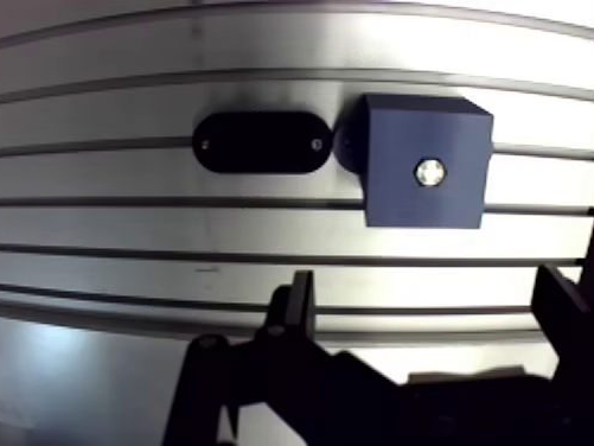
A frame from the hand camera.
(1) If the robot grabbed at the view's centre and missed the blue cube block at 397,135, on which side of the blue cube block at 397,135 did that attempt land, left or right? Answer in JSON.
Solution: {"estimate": "left"}
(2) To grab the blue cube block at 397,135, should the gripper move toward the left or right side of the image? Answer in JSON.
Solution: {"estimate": "right"}
